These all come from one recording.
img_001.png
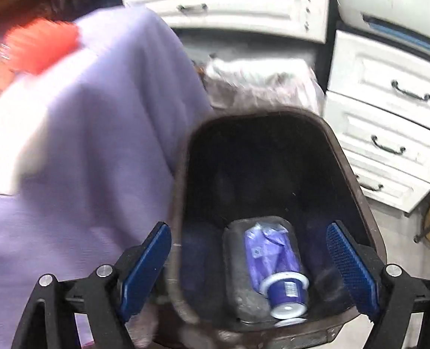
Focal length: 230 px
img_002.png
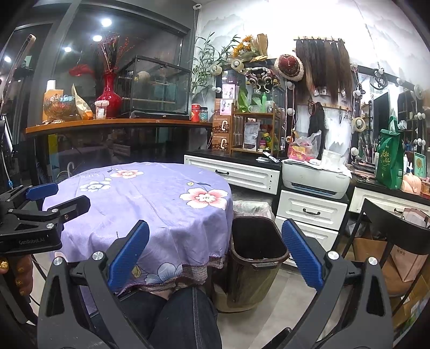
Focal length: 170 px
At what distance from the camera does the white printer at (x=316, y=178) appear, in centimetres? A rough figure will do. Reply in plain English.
Roughly 76 cm from the viewpoint.

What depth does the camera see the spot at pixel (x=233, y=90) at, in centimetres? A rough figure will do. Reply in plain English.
I'd say 134 cm.

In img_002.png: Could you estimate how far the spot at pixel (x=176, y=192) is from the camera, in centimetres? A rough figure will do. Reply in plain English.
Maybe 54 cm.

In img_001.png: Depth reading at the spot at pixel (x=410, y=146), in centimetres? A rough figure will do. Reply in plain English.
46 cm or so.

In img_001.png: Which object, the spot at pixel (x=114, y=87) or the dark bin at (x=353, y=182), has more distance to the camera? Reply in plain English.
My answer is the dark bin at (x=353, y=182).

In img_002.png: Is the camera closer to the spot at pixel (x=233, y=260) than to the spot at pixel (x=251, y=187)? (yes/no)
Yes.

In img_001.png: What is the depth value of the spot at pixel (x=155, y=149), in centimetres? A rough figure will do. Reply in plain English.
It's about 22 cm away.

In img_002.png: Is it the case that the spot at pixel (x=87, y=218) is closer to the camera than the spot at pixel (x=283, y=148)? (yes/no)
Yes.

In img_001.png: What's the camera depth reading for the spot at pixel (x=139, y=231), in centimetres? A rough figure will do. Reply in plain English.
It's roughly 19 cm from the lens.

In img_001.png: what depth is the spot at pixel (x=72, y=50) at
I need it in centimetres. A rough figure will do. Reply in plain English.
Its depth is about 16 cm.

